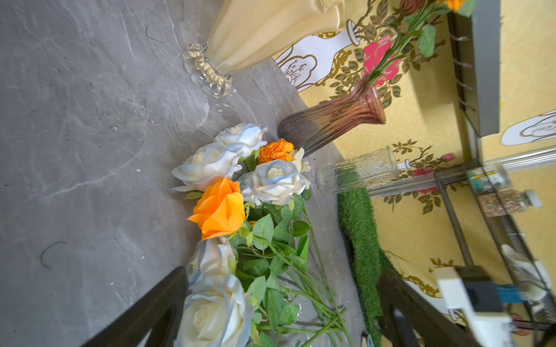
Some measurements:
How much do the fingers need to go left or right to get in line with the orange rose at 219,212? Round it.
6 centimeters left
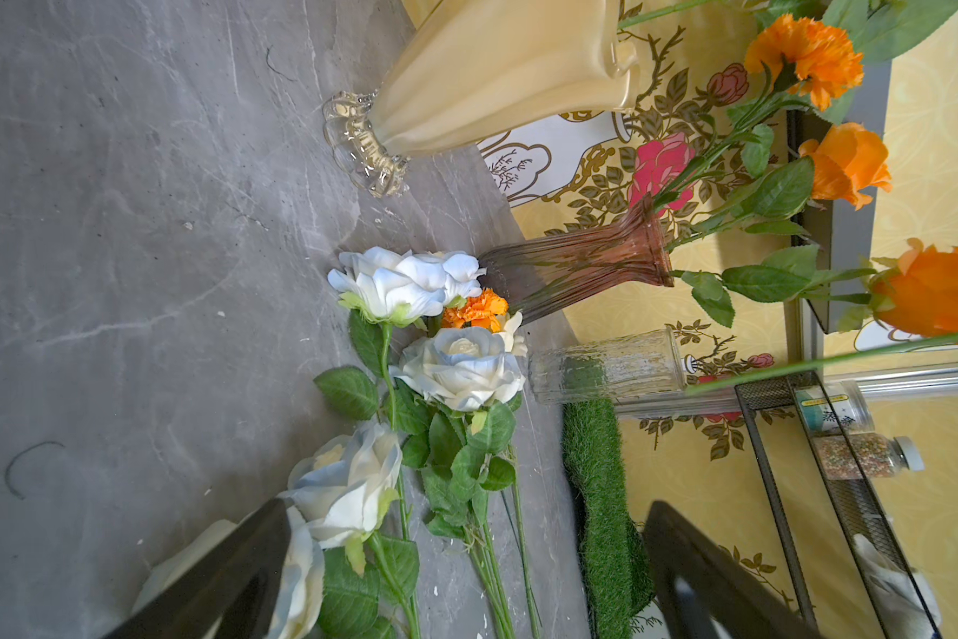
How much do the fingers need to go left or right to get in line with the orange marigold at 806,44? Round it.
24 centimeters right
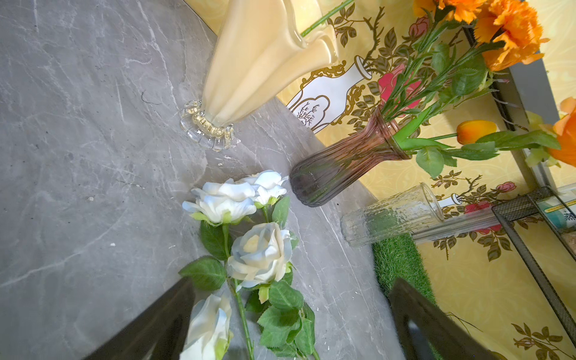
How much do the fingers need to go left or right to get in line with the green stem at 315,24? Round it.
3 centimeters right
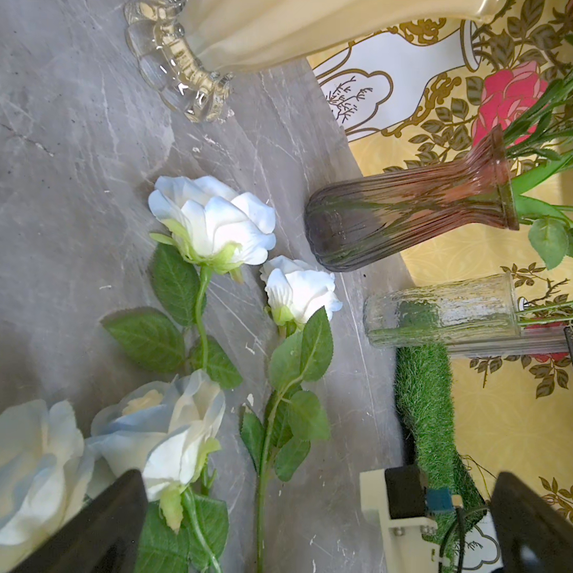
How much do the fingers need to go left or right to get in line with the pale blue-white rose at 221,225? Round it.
6 centimeters left
